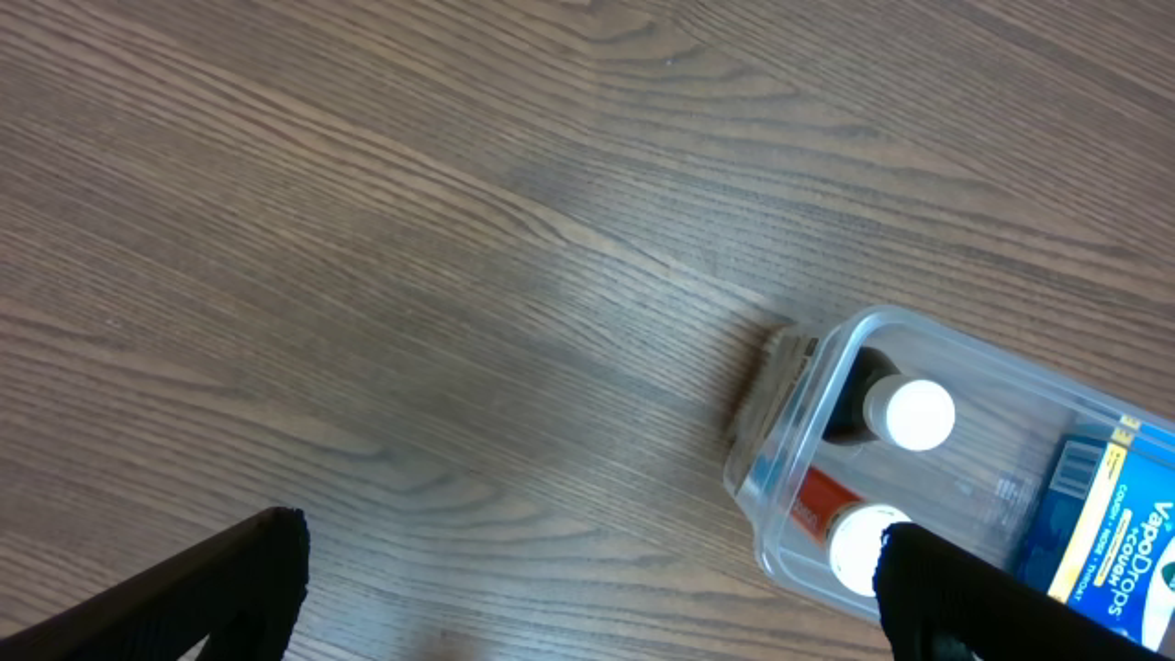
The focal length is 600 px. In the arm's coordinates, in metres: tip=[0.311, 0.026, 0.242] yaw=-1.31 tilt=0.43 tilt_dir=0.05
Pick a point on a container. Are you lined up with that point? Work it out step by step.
Container: pixel (968, 485)
Going straight down, the gripper lands at: (546, 372)
Gap right in the picture ≈ 0.264 m
Gap up in the picture ≈ -0.070 m
Picture right, in the arm's axes = (cos(yaw), sin(yaw)) = (cos(-1.31), sin(-1.31)) = (0.258, -0.966)
Picture up, in the arm's axes = (-sin(yaw), cos(yaw)) = (0.966, 0.258)
Move = gap right · picture right + gap up · picture up = 0.264 · (0.258, -0.966) + (-0.070) · (0.966, 0.258) = (0.000, -0.273) m
Goal = tip + move = (0.311, 0.026) + (0.000, -0.273) = (0.311, -0.247) m
Length of the move = √(0.000² + (-0.273)²) = 0.273 m
Lined up (within 0.02 m)? 0.273 ≥ 0.02, so no
